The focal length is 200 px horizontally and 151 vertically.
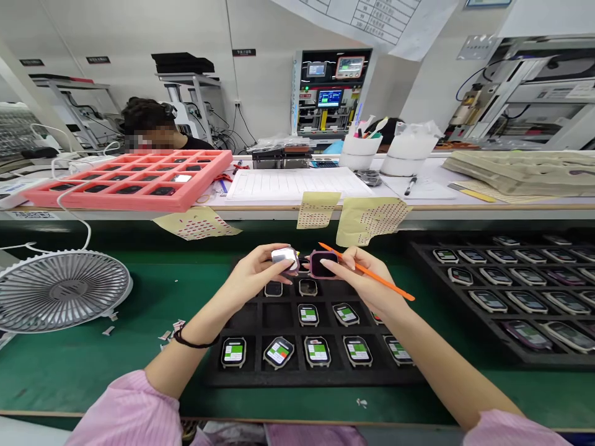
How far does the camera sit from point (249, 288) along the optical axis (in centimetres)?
23.9

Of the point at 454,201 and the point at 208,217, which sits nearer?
the point at 208,217

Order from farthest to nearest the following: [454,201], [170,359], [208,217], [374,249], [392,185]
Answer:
[374,249] > [392,185] > [454,201] > [208,217] > [170,359]

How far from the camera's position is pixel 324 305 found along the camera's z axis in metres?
0.408

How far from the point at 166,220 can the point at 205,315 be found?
281mm

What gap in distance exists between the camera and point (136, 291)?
1.377 feet

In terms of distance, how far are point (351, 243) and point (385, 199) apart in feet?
0.519

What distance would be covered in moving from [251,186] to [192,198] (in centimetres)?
13.0

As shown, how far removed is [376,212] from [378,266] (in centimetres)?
17.7

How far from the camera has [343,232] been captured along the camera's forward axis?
0.454 meters

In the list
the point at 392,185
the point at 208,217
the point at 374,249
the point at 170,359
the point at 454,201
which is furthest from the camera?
the point at 374,249

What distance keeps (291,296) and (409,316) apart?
0.230m

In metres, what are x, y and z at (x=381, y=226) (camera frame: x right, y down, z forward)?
(0.175, 0.010, 0.450)

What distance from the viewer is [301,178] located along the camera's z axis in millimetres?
483

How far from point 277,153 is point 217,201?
0.870 ft

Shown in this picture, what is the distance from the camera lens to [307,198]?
35.7cm

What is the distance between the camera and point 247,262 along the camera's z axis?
261 mm

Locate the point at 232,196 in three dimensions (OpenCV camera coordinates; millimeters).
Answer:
(-132, -73, 388)

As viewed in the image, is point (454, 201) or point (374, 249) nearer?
point (454, 201)

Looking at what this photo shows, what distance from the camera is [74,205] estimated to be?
0.307 metres

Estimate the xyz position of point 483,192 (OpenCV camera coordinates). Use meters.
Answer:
(0.381, -0.084, 0.471)

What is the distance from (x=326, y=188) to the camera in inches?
17.24
